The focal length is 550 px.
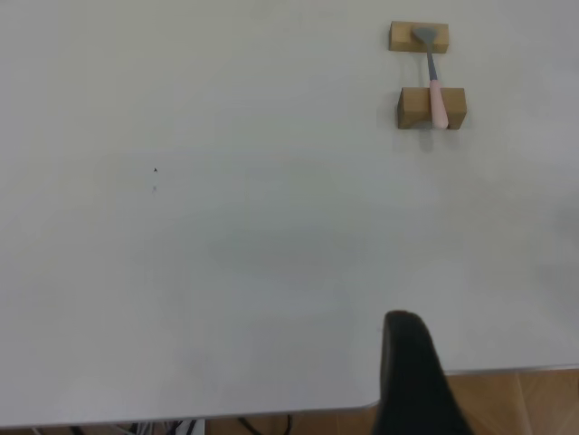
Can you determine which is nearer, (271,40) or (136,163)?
(136,163)

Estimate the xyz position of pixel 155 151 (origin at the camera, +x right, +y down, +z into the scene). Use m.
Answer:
(-0.140, -0.072, 0.553)

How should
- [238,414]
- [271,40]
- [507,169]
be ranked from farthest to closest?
[271,40] → [507,169] → [238,414]

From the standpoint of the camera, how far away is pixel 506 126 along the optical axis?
0.563m

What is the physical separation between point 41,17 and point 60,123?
15.3cm

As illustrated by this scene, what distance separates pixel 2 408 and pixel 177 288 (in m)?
0.165

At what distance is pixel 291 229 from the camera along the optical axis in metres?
0.515

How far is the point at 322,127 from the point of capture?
0.564 m

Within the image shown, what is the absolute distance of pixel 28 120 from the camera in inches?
22.41

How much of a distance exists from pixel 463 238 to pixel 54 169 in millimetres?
396

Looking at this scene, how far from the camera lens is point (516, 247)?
0.506m

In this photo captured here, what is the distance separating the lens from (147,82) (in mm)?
590

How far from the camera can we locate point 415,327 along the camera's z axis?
114mm

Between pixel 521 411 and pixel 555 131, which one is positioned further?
pixel 521 411

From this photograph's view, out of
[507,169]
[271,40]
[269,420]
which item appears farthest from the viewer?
[269,420]

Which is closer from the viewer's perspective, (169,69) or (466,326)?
(466,326)

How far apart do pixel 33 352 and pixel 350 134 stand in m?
0.351

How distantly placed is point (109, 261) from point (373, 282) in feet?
0.782

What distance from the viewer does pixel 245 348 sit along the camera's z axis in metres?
0.468

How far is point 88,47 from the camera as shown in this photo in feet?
2.005

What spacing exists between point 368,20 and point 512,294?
340 mm

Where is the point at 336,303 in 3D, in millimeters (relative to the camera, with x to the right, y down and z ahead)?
(35, 69, 485)

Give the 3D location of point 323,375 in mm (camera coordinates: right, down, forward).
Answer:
(23, 125, 458)
